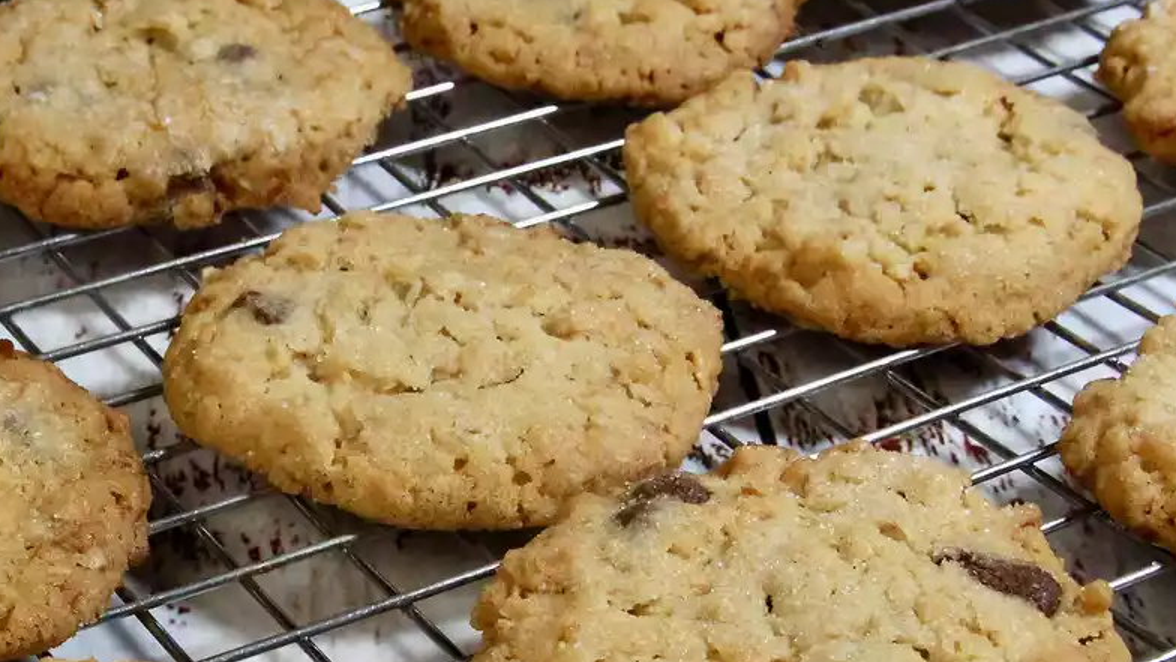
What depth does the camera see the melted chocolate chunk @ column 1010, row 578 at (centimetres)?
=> approx. 35.8 centimetres
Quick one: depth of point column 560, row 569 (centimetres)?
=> approx. 35.8 centimetres
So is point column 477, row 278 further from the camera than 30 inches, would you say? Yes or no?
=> no
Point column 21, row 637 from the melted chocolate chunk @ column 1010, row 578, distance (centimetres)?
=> approx. 11.2 centimetres
